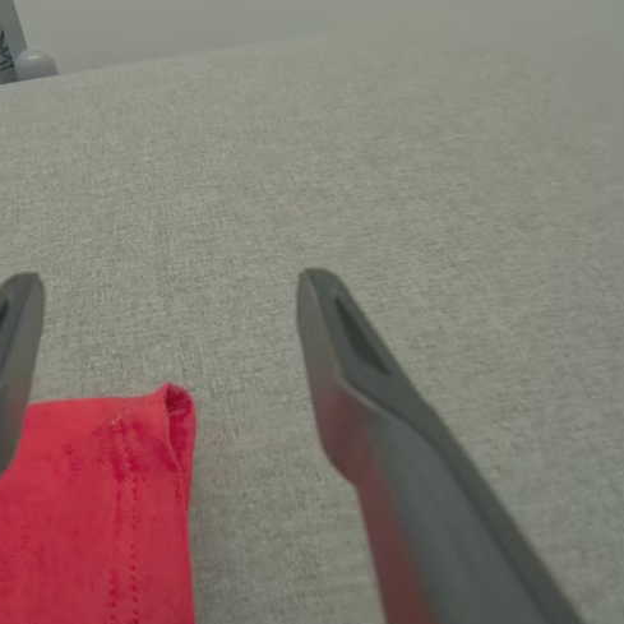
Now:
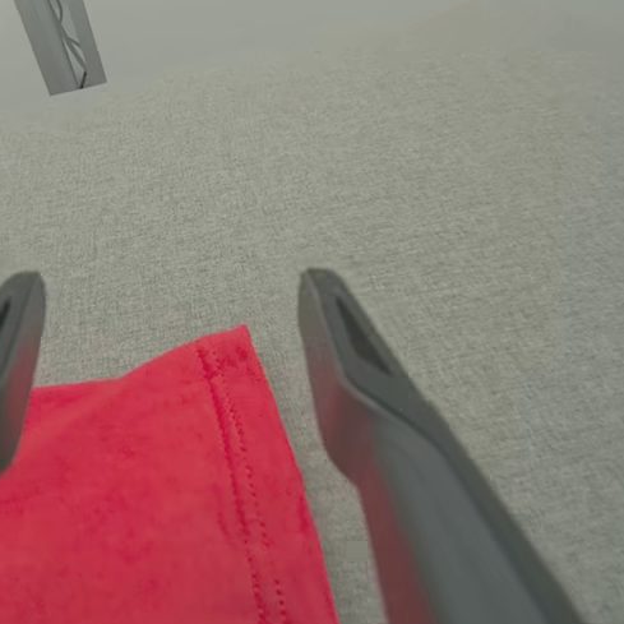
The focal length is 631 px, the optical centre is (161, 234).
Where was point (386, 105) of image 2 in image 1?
[379, 201]
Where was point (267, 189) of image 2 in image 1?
[217, 354]
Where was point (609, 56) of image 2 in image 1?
out of view
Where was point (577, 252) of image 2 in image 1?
out of view
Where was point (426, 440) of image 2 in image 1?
on the gripper
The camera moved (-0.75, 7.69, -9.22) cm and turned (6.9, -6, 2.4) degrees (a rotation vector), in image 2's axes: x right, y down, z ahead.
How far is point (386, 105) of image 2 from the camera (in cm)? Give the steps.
Same point in image 1: (379, 201)
Lens distortion: small
With the camera's turn undone = (379, 201) rotated by (-6.9, 6, -2.4) degrees = (456, 266)
Parallax in y = 266 - 105 = 161 px
Pixels from centre = 266 - 234 = 32 px
Depth = (focal length · move down - pixels from centre · move ahead) / parallax = (631 · 7.69 - 32 · (-9.22)) / 161 = (4852.39 - (-295.04)) / 161 = 5147.43 / 161 = 32.0 cm
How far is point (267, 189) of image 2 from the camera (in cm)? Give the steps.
Same point in image 1: (217, 354)
Lens distortion: small
With the camera's turn undone = (217, 354) rotated by (-6.9, 6, -2.4) degrees = (294, 434)
Parallax in y = 434 - 189 = 245 px
Pixels from centre = 434 - 234 = 200 px
Depth = (focal length · move down - pixels from centre · move ahead) / parallax = (631 · 7.69 - 200 · (-9.22)) / 245 = (4852.39 - (-1844)) / 245 = 6696.39 / 245 = 27.3 cm
